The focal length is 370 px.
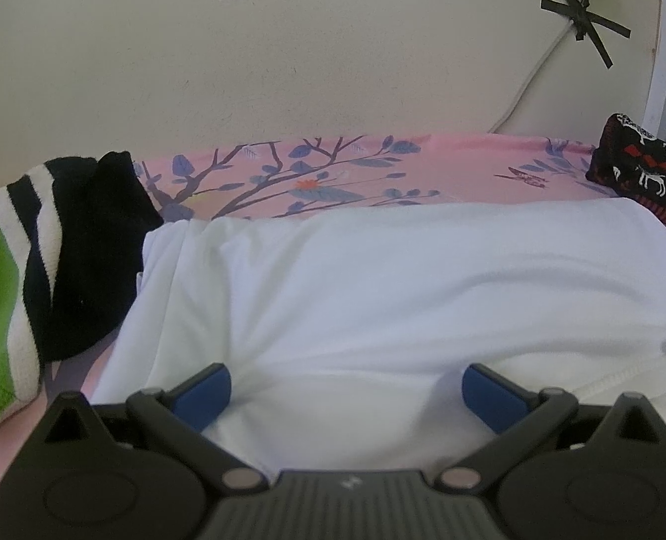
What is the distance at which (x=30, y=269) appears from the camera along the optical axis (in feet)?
0.506

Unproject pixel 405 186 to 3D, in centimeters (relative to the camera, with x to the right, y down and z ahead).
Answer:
(7.2, -8.4, 36.0)

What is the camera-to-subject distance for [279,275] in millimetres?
154

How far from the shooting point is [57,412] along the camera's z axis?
70 millimetres

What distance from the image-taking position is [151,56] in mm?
343

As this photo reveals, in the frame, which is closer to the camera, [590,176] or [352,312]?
[352,312]

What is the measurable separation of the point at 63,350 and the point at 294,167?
1.028 ft

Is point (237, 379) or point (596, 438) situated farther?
point (237, 379)

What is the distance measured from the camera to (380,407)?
12.6cm

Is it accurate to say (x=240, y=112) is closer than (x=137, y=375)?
No

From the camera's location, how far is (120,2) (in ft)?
0.951

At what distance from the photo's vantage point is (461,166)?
0.420 m

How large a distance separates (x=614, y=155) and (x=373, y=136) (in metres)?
0.344

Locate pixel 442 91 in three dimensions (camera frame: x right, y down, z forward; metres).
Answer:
(0.144, -0.240, 0.441)

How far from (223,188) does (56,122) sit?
266mm

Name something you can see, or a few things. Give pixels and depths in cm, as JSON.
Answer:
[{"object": "black knit", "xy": [655, 179], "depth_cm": 32.9}, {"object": "plain white garment", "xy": [392, 288], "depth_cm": 14.9}, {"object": "pink bedsheet", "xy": [466, 164], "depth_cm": 42.4}]

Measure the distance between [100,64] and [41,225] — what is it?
0.294m

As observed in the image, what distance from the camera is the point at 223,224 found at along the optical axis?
17.3 cm
